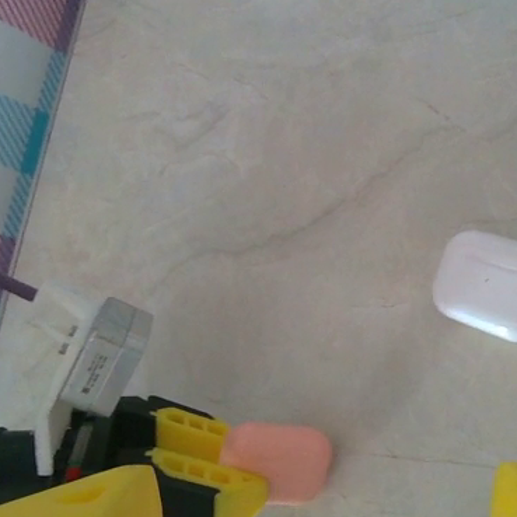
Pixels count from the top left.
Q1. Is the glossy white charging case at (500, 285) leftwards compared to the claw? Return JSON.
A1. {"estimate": false}

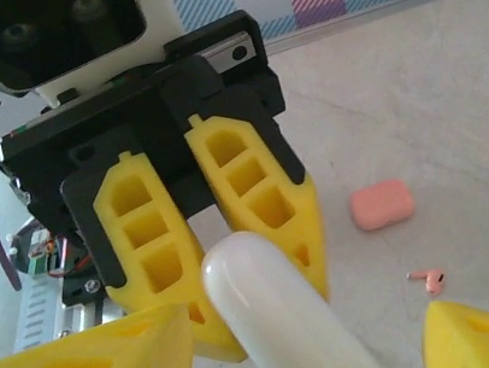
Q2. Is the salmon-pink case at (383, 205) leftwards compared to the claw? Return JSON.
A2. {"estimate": false}

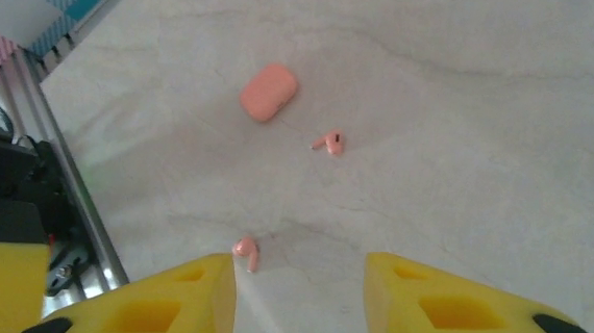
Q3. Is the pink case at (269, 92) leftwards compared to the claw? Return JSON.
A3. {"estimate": true}

